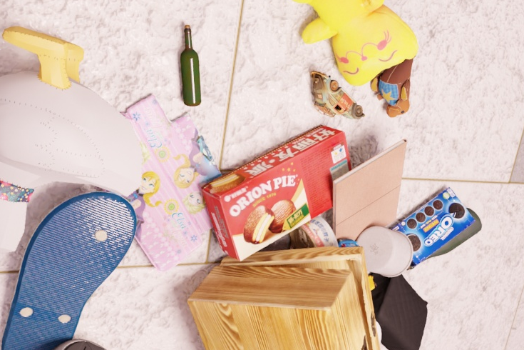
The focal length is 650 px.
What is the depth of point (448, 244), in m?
1.220
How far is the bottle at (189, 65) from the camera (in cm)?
88.1
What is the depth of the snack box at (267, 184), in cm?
99.8
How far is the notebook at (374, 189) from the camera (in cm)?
108.6
